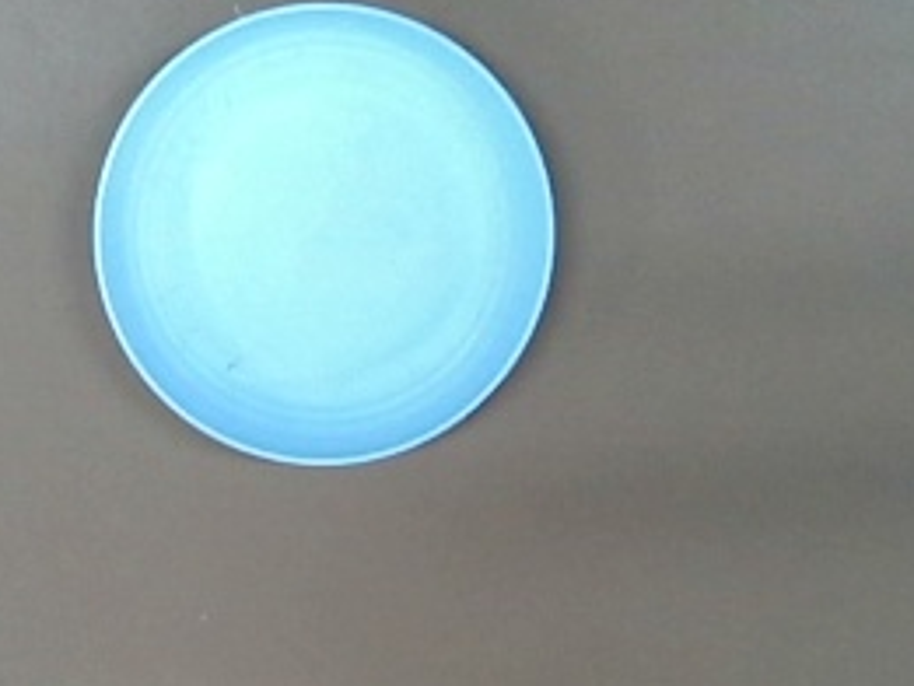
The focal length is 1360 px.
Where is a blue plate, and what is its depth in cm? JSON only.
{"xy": [327, 229], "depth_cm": 60.4}
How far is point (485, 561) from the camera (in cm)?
63.9
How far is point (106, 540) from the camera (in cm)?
64.9
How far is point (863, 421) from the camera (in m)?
0.612
